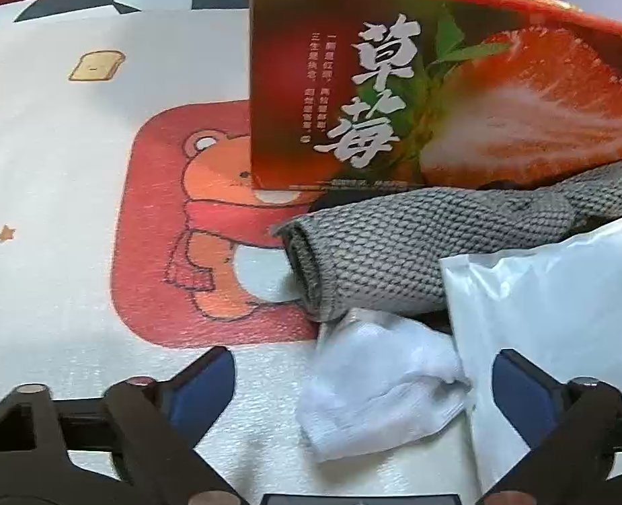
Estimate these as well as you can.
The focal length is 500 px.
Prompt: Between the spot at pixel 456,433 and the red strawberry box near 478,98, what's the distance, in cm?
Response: 15.1

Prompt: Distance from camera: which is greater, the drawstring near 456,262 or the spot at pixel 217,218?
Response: Not in frame.

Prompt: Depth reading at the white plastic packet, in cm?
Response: 20.1

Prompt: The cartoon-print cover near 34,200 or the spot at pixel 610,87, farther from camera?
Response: cartoon-print cover near 34,200

